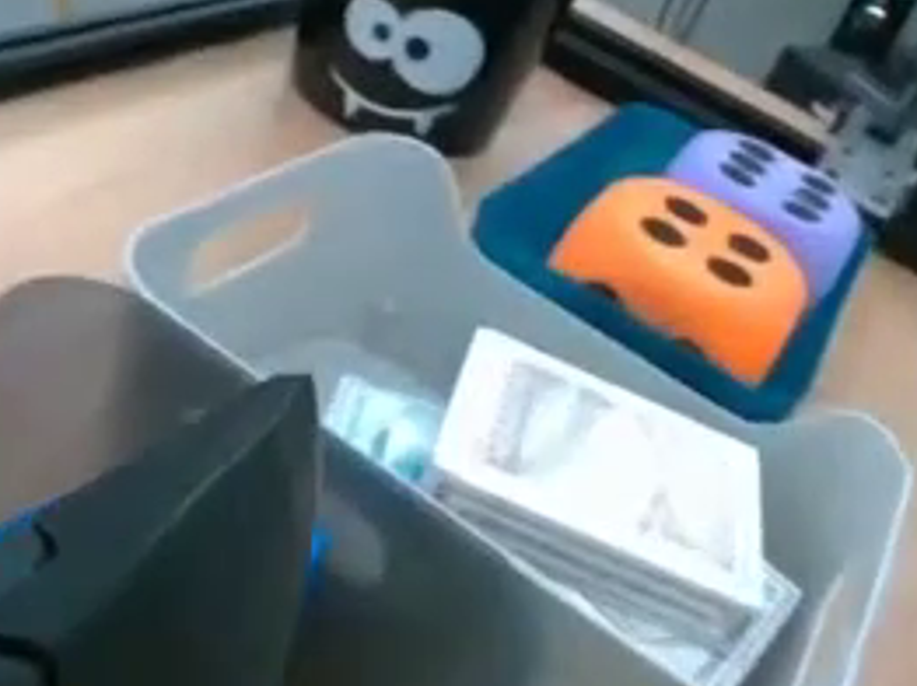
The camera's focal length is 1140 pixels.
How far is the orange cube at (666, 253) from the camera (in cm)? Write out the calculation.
True size: about 7.8 cm
Endpoints: (586, 206), (792, 327)
Size in the image = sqrt((792 - 586)^2 + (327 - 206)^2) = 239 px
Depth = focal length * true size / size in the image = 1140 * 7.8 / 239 = 37.2 cm
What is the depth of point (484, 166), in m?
0.57
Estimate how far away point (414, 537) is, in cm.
24.0
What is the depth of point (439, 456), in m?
0.28
